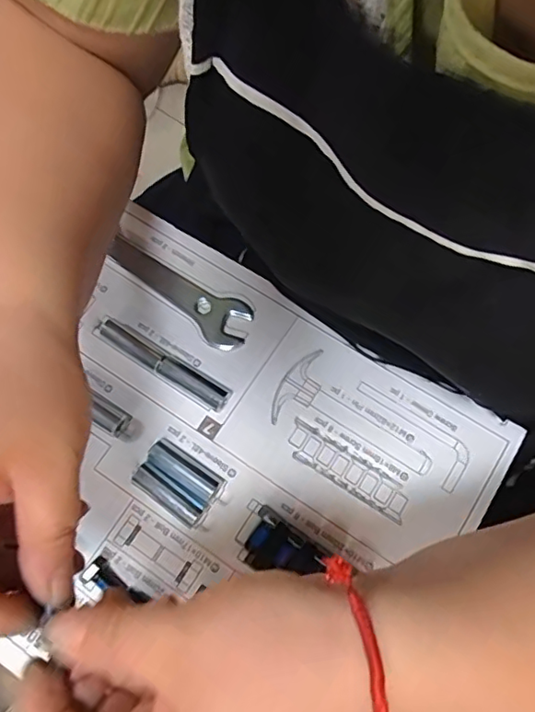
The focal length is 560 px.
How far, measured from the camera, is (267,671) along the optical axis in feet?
0.581

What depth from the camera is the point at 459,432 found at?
353mm

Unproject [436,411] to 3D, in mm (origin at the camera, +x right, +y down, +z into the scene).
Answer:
(109, 36, 357)

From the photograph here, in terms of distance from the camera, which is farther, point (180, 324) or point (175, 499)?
point (180, 324)

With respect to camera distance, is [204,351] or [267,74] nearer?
[267,74]

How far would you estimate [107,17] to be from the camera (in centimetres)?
26.8

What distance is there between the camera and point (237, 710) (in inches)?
6.85

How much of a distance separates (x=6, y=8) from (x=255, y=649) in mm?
313

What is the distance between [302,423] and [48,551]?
18.4 centimetres

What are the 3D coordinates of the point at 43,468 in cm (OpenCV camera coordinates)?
(-8.5, 4.3, 21.2)

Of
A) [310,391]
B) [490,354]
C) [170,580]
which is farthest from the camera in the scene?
[310,391]

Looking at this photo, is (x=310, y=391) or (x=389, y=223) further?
(x=310, y=391)

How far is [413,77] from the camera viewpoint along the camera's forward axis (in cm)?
19.2

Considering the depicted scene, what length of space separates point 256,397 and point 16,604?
18.9 centimetres

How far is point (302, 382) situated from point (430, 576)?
17.6 cm

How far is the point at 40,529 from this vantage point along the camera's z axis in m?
0.211

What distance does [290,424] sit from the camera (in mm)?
359

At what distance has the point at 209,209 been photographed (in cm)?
41.9

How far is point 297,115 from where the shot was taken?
0.219m

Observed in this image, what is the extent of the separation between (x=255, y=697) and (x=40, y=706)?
0.085 m

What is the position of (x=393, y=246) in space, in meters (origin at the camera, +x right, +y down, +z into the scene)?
(0.049, -0.042, 0.214)

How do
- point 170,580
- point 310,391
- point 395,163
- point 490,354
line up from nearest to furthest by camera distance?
point 395,163 < point 490,354 < point 170,580 < point 310,391

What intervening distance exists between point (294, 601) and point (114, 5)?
0.896 ft
